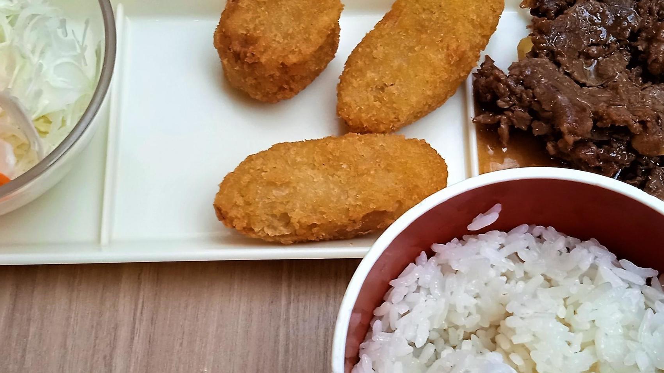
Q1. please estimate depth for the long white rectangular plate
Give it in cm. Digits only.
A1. 34

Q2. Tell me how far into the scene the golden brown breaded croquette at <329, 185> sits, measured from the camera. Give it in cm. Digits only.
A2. 31

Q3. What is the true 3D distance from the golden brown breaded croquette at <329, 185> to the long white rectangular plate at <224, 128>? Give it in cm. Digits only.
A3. 5

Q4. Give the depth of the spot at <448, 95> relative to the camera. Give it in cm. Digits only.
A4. 33

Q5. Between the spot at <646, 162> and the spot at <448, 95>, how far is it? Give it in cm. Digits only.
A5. 7

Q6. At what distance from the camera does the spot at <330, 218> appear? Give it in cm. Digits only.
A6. 30

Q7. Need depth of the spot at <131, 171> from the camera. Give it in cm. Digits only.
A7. 33

